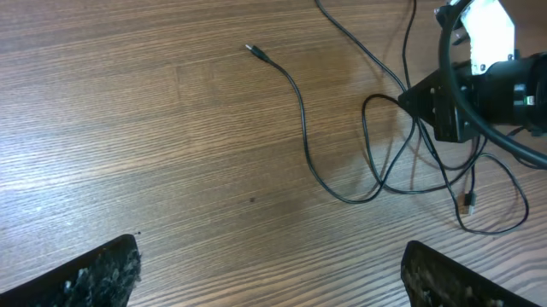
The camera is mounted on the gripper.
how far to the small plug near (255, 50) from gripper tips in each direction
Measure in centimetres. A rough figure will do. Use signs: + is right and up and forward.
(-2, +4, +26)
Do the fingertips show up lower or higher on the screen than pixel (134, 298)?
higher
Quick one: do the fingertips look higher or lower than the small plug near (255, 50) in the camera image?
lower
